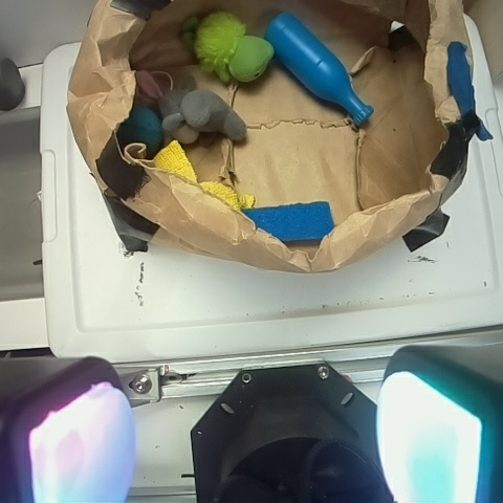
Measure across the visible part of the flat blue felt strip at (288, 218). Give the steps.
Actual size ≈ 2.9 cm
Edges: (287, 205), (291, 242)
Apparent size = sqrt((291 - 287)^2 + (242 - 205)^2) = 37 px
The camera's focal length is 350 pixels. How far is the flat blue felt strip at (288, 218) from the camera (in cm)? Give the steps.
Depth = focal length * actual size / apparent size = 350 * 2.9 / 37 = 27.4 cm
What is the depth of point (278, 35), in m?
0.272
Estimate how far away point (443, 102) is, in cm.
17.7
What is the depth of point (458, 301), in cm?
27.8
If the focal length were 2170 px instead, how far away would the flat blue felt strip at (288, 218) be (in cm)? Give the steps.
Depth = focal length * actual size / apparent size = 2170 * 2.9 / 37 = 170.1 cm
